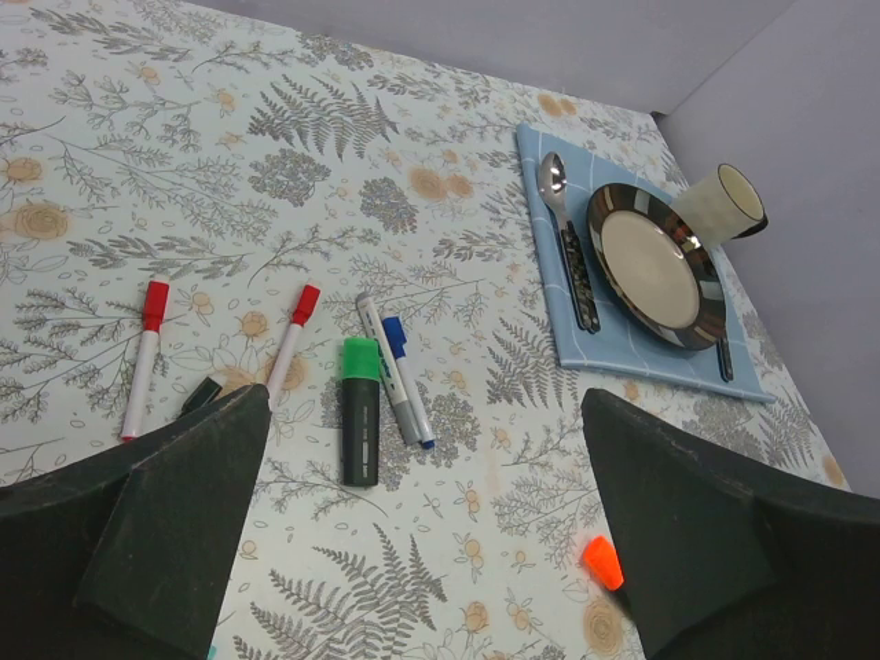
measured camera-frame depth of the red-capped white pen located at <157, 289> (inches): 13.3
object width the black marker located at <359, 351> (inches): 1.0
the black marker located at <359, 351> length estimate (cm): 10.3
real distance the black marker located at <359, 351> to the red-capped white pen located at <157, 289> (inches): 5.4
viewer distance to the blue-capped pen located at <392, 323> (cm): 41.7
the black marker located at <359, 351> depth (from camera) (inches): 15.3
